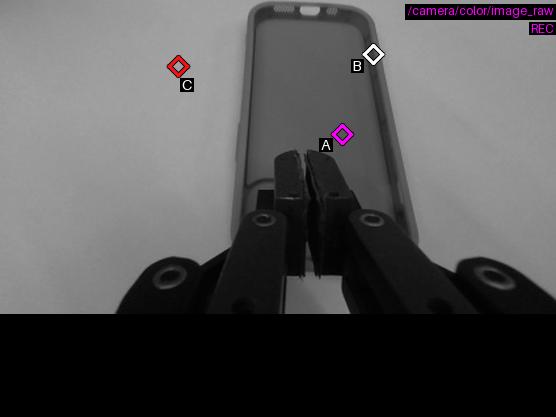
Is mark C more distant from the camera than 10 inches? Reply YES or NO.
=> NO
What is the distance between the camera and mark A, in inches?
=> 5.8 inches
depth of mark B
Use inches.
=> 6.6 inches
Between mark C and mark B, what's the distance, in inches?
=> 4.4 inches
